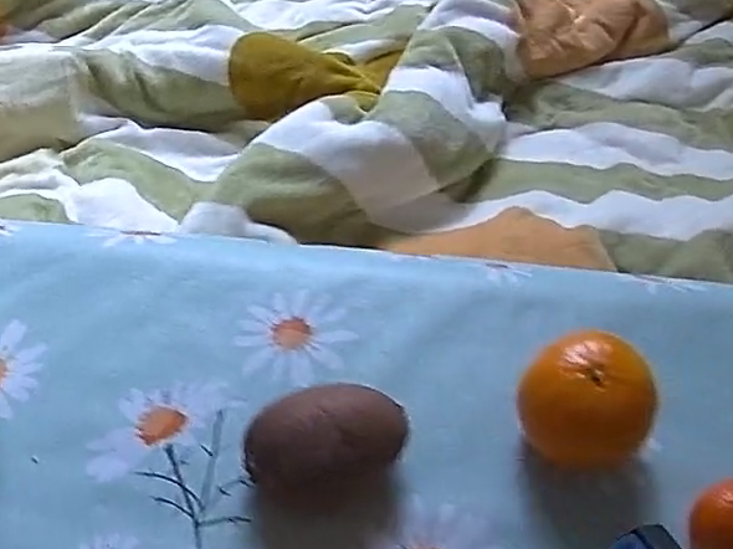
> If a marble started at the pale blue daisy cloth located at (129, 465) and rolled straight toward the left edge of the photo, would it cross the photo's centre line?
No
> Suppose I mirror this picture across its horizontal axis. Would the orange located at (585, 399) then appear on the right or left?
Right
> Which way should the gripper drift, right or left, to bump into the pale blue daisy cloth located at (129, 465)?
Left
> Two claims: the orange located at (585, 399) is to the left of the kiwi located at (328, 442), or the orange located at (585, 399) is to the right of the kiwi located at (328, 442), from the camera's view. Which direction appears in the true claim: left or right?
Right
